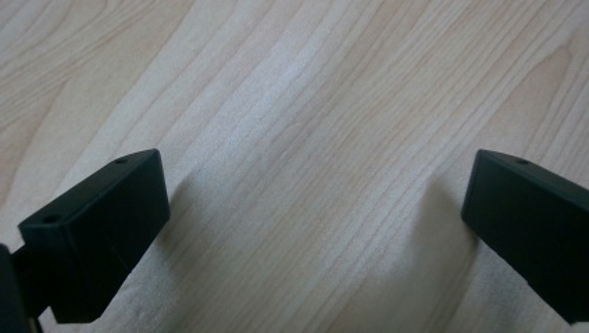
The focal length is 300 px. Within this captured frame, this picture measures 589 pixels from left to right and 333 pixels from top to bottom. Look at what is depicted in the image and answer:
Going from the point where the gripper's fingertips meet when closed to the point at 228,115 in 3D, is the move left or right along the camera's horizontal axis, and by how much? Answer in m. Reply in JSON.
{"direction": "left", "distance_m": 0.028}

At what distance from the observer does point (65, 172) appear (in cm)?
9.9

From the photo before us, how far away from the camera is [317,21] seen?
0.119 meters

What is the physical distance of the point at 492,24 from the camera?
11.9 cm

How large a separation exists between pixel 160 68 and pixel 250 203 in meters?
0.062

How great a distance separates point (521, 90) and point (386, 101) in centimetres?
5.1

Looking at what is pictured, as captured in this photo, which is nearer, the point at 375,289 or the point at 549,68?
the point at 375,289

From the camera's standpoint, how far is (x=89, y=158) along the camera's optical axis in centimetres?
10.0

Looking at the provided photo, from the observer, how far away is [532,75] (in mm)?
112

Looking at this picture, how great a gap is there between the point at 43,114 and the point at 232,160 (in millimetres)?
70

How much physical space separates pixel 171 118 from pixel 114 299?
0.059 meters

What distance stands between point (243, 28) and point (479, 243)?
112 millimetres

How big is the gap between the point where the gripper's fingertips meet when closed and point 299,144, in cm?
0.7

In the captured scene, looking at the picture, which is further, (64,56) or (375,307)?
(64,56)

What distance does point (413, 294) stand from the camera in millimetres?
88

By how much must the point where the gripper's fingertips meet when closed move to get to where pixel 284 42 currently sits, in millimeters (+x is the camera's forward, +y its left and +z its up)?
(8, 9, 43)

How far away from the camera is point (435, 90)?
0.358ft

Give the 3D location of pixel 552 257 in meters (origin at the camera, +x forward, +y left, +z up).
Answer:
(0.062, -0.053, -0.019)

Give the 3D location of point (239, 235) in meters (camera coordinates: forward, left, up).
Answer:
(0.093, 0.017, -0.021)

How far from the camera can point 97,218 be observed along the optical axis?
5.8 cm

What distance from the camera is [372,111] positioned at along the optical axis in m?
0.107

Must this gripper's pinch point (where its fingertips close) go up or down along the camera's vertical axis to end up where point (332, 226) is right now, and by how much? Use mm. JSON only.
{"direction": "down", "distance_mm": 23}

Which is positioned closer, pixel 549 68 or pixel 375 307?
pixel 375 307

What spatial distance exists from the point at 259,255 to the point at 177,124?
0.174 ft

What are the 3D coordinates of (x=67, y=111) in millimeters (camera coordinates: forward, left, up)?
(106, 80, 19)
